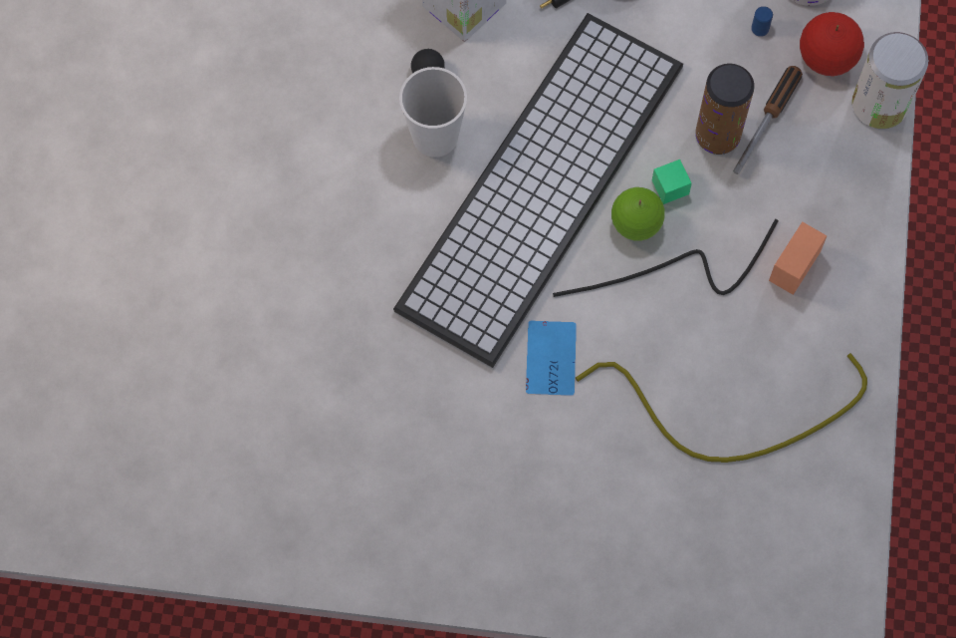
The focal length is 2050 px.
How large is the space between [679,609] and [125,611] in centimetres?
120.5

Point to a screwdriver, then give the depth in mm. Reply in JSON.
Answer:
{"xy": [773, 109], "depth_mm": 2369}

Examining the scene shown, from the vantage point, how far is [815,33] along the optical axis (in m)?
2.354

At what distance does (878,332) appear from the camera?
2296 millimetres

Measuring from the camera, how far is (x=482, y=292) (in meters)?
2.298

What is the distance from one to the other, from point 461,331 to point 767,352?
0.342 m

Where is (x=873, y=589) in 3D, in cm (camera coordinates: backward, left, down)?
(-219.7, -42.5, 29.0)

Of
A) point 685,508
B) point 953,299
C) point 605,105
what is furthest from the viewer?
point 953,299

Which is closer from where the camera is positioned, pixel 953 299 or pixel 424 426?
pixel 424 426

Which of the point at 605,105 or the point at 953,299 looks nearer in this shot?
the point at 605,105

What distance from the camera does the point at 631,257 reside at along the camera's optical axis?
2328 millimetres

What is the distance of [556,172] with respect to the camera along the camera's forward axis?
2.349m

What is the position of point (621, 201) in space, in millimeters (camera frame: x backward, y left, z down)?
(-2298, -161, -131)

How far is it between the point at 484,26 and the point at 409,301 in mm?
364

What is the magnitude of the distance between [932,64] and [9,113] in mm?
1680

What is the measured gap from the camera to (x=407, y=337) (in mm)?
2297

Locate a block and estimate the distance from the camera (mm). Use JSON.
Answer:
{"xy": [671, 181], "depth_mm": 2324}

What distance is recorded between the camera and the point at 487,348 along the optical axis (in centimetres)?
227.4

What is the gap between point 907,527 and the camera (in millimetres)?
3160
